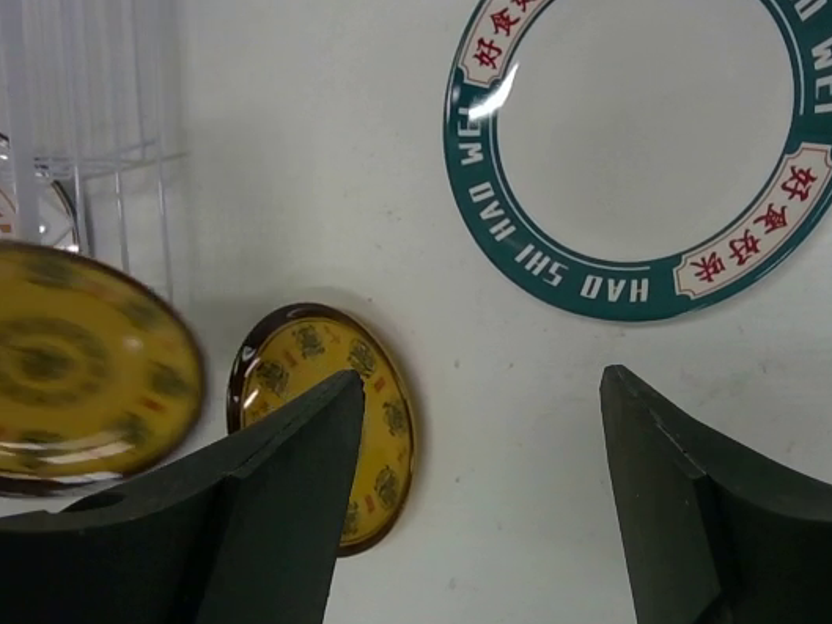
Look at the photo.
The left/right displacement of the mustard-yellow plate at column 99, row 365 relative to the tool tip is 18 centimeters to the left.
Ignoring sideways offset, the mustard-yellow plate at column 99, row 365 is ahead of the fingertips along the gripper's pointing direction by 8 centimeters.
